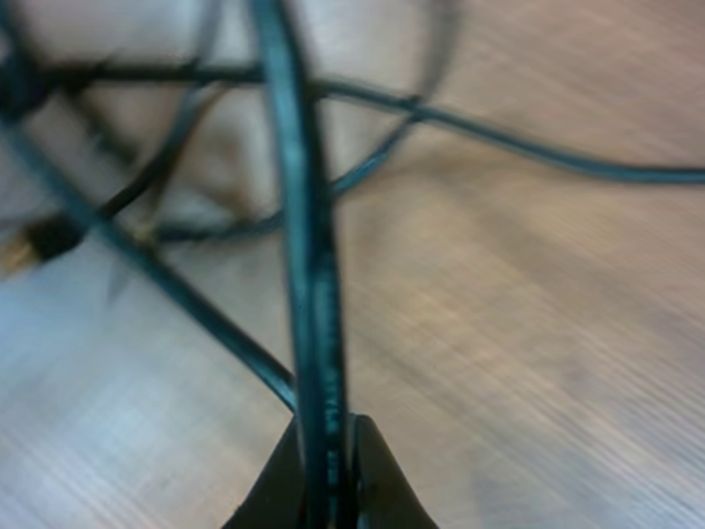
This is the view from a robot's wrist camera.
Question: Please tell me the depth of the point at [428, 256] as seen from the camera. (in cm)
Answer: ~18.3 cm

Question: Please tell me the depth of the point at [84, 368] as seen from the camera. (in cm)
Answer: ~20.1 cm

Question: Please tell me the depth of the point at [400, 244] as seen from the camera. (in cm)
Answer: ~18.5 cm

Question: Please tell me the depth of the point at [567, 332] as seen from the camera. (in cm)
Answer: ~17.6 cm

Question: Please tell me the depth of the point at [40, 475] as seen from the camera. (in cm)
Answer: ~20.3 cm

